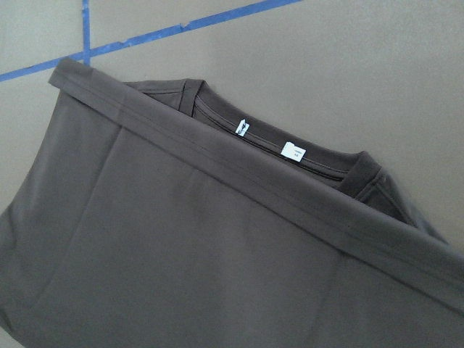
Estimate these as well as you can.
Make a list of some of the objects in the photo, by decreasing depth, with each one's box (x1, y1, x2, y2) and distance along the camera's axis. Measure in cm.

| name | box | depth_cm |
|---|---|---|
| blue tape | [0, 0, 302, 82] | 39.4 |
| dark gray shirt | [0, 59, 464, 348] | 33.0 |

